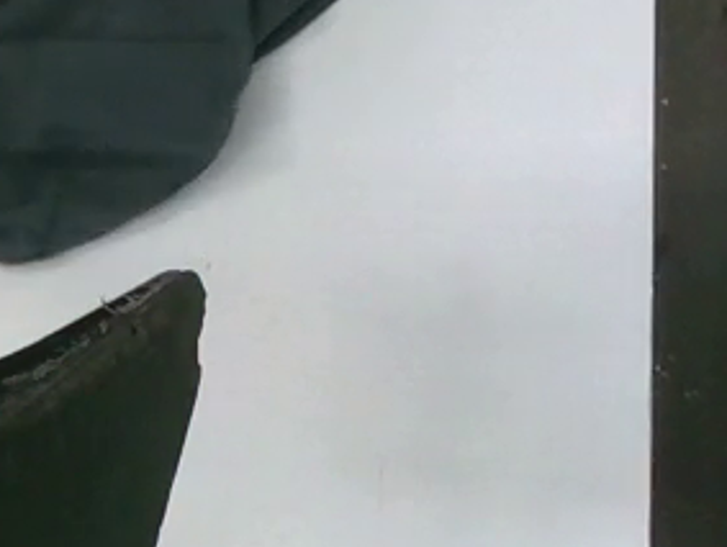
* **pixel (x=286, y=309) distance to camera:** 36.1 cm.
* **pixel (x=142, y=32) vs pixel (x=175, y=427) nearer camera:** Pixel (x=175, y=427).
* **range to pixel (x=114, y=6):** 32.5 cm.
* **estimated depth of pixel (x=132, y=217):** 35.3 cm.
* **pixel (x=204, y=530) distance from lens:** 37.1 cm.
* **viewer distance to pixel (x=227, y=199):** 36.8 cm.
